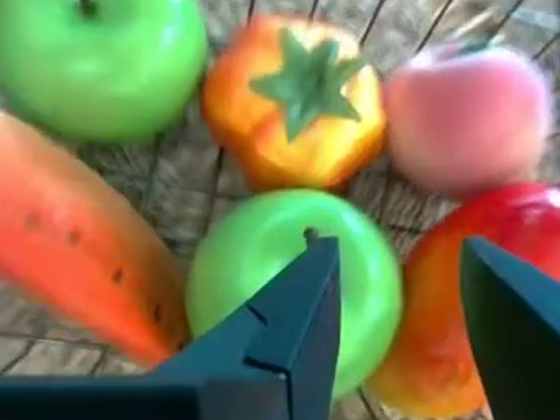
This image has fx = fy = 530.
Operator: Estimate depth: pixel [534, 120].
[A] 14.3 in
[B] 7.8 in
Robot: B
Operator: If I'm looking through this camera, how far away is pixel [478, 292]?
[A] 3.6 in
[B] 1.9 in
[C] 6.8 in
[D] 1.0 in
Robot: A
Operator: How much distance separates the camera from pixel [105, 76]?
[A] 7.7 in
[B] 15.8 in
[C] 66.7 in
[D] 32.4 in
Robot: A
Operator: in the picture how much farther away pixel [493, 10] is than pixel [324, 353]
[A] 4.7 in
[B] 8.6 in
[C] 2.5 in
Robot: B
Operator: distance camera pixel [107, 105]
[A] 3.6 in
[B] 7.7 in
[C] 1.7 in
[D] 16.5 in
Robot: B
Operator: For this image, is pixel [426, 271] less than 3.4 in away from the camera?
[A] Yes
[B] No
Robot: B
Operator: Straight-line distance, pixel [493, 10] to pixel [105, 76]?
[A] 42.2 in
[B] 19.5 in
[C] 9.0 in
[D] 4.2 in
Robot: C
